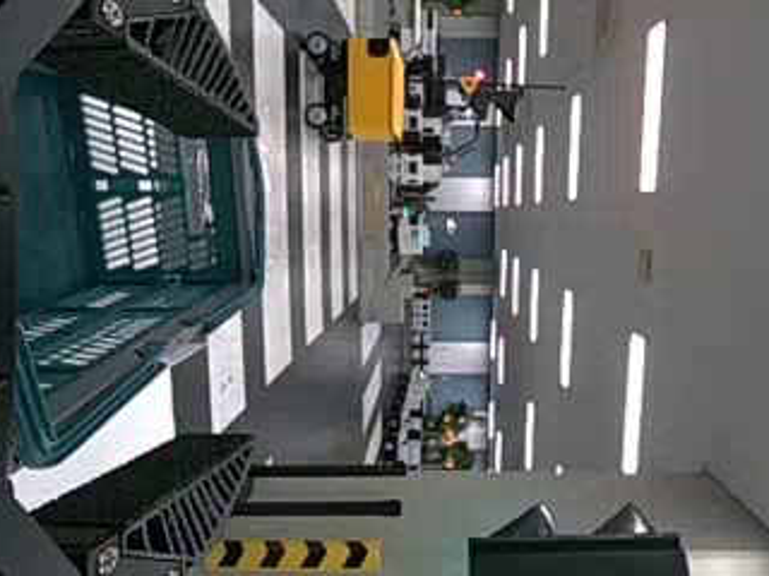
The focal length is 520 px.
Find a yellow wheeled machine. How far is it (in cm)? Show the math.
Pixel: (361, 66)
Edges: (351, 139), (355, 40)
Span in pixels = √((355 − 351)² + (139 − 40)²) = 99 px
Actual span ≈ 72.0 cm
Distance = focal length × actual span / span in pixels = 520 × 72.0 / 99 = 378.2 cm
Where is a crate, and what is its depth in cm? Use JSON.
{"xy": [142, 210], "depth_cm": 46.3}
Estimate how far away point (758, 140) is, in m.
2.70
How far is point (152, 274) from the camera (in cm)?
47.3
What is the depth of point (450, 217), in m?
13.15
